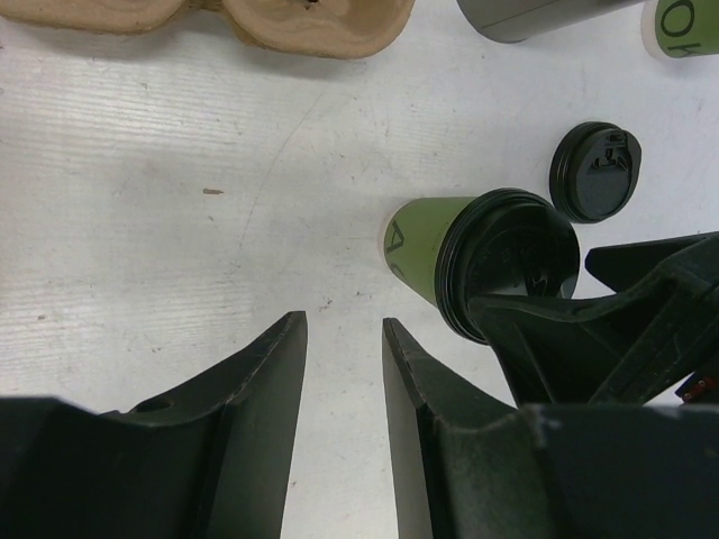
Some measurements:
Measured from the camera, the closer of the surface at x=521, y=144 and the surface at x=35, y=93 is the surface at x=35, y=93.
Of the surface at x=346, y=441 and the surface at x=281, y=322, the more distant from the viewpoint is the surface at x=346, y=441.
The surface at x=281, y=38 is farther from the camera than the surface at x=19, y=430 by 18.1 cm.
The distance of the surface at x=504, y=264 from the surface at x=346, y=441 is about 21.2 cm.
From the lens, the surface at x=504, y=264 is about 23.8 cm away.
